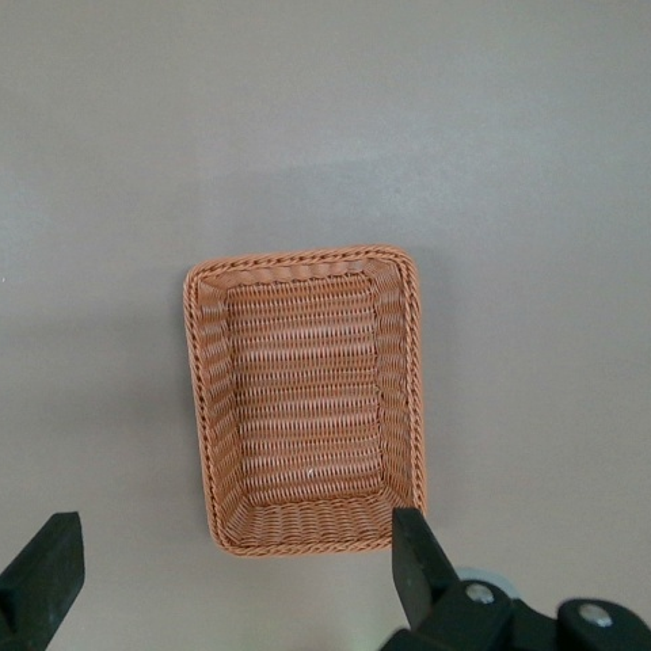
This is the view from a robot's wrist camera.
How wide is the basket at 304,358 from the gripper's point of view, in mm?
241
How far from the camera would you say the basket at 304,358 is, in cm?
61.2
